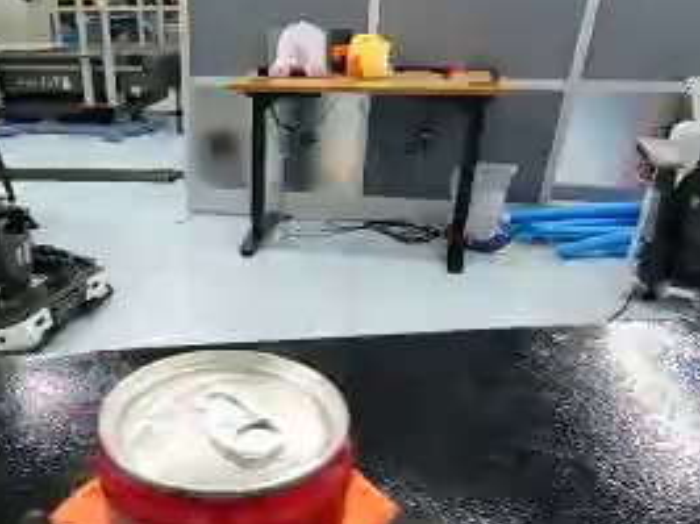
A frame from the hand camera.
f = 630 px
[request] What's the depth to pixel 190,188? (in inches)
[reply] 131.0 in
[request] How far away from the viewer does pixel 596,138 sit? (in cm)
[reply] 317.2 cm
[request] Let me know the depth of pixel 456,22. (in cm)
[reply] 291.3 cm
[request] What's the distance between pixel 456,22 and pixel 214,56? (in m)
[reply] 1.011 m
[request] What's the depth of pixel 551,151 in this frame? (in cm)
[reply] 318.3 cm
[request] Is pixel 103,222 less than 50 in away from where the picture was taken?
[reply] No
